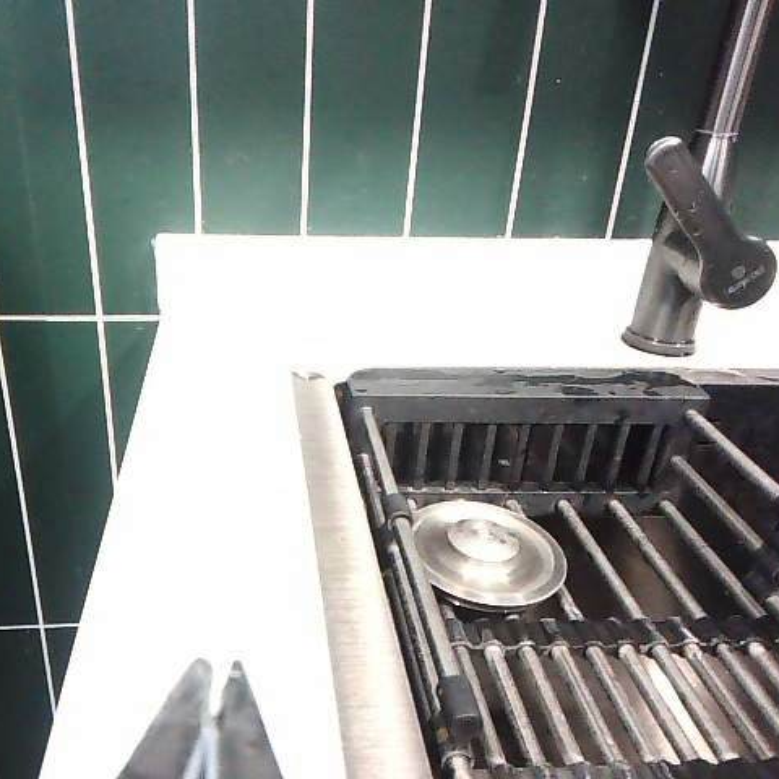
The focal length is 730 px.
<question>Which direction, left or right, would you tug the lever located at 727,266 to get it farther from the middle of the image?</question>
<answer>right</answer>
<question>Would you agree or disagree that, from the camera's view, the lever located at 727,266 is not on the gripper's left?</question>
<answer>agree</answer>
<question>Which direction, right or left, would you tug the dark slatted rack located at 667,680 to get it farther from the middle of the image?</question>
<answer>right</answer>
